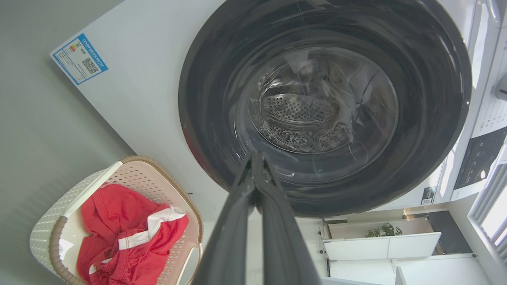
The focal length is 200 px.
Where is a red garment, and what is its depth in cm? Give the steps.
Pixel: (120, 238)
Edge pixels: (84, 226), (166, 259)
Size in the image = sqrt((166 - 84)^2 + (259 - 226)^2) = 88 px
Physical size ≈ 18.8 cm
Depth = focal length * physical size / size in the image = 200 * 18.8 / 88 = 42.7 cm
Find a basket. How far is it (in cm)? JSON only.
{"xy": [50, 244], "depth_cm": 25.1}
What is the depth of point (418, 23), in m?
0.245
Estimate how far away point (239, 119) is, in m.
0.409
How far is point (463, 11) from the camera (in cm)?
23.9
